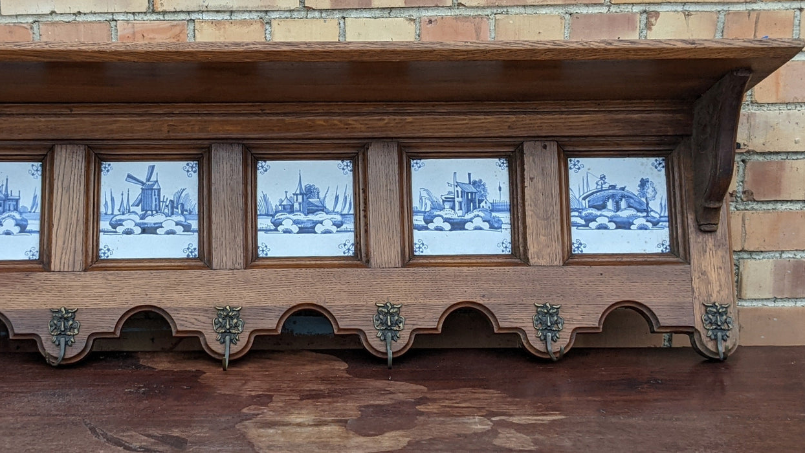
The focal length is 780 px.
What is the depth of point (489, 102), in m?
1.040
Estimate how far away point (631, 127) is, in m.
1.044
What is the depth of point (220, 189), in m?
1.039
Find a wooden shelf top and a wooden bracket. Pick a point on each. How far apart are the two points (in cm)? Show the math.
Wooden shelf top: at (301, 68), depth ≈ 92.7 cm
Wooden bracket: at (717, 145), depth ≈ 98.3 cm
Offset in the image plane ≈ 53.2 cm
Depth offset = 98.3 - 92.7 = 5.6 cm
Straight-line distance = sqrt(offset in the image plane^2 + depth offset^2) = sqrt(53.2^2 + 5.6^2) = 53.5 cm
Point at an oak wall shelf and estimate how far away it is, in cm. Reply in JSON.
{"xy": [279, 230], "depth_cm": 105.0}
